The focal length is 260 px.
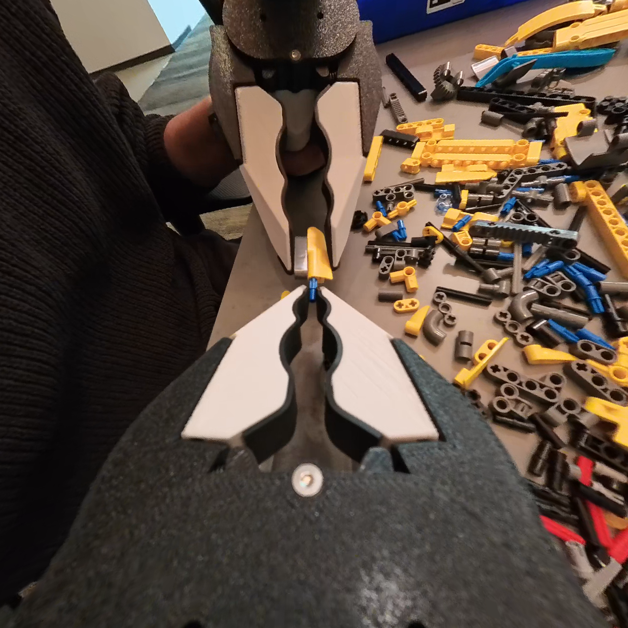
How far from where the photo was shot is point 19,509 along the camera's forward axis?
0.15 m

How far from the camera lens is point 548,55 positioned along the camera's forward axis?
0.724 feet

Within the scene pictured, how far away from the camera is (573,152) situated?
179 millimetres

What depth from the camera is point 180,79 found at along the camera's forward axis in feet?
8.49

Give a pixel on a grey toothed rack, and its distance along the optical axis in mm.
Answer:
(525, 234), 160 mm

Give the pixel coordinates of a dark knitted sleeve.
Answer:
(85, 254)

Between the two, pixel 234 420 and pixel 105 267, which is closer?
pixel 234 420

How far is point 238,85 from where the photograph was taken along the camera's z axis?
14.4 centimetres

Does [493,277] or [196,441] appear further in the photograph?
[493,277]

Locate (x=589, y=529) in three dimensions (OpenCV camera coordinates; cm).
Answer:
(10.9, 8.6, 10.5)

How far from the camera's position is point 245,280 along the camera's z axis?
0.22 metres

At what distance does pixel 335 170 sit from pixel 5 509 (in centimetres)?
25.4

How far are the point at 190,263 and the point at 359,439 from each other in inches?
11.81

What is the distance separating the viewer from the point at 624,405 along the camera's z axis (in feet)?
0.38

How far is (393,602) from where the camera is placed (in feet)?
0.13

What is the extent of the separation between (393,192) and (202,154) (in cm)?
21.3

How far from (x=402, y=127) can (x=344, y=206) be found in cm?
15.8

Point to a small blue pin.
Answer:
(312,290)

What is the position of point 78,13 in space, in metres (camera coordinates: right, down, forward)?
(-2.453, -3.119, 2.738)

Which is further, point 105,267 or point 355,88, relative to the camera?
point 105,267
